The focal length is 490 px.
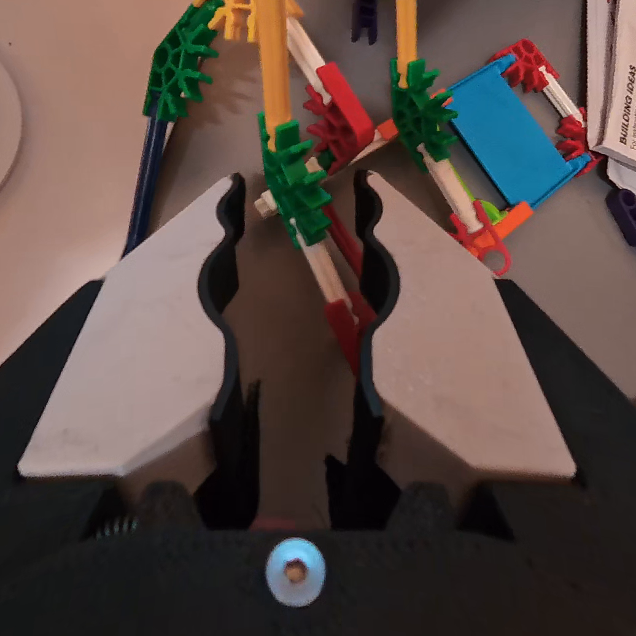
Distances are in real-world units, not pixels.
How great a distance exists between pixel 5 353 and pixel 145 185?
0.215ft

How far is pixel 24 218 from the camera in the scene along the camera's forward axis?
15.4cm

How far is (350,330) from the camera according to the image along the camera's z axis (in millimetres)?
158

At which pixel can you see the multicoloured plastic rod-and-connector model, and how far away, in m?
(323, 112), 0.130 m

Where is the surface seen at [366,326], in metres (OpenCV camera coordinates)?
(0.016, 0.001, 0.171)

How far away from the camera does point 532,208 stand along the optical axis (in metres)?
0.197

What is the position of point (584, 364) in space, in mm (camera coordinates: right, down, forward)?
(41, 6, 80)

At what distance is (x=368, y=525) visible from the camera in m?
0.171

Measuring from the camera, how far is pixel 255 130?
17.9 centimetres

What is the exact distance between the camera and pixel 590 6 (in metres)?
0.220

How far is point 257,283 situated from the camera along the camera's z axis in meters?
0.173

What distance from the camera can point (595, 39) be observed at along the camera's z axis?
0.213m
